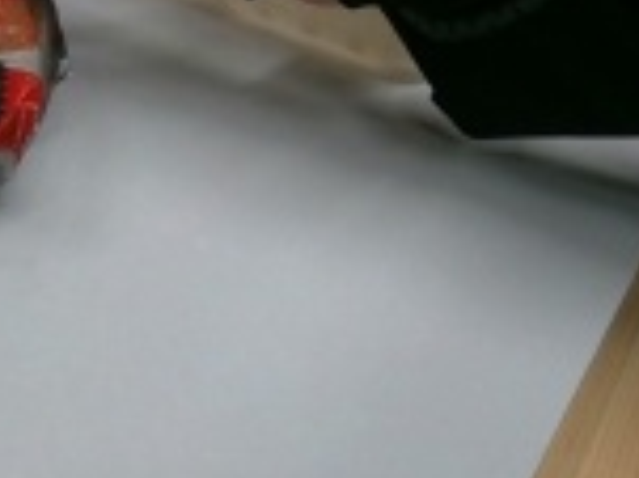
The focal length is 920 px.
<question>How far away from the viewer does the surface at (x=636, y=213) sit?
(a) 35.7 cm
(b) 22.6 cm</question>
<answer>a</answer>
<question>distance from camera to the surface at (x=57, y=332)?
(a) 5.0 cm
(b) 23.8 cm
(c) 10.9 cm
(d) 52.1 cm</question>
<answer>b</answer>
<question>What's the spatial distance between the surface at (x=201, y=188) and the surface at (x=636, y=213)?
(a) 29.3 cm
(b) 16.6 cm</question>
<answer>b</answer>
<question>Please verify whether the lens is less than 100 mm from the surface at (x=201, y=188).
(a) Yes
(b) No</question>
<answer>b</answer>
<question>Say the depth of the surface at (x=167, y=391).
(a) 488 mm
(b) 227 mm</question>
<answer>b</answer>
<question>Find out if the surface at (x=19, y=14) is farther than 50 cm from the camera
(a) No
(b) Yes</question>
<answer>a</answer>
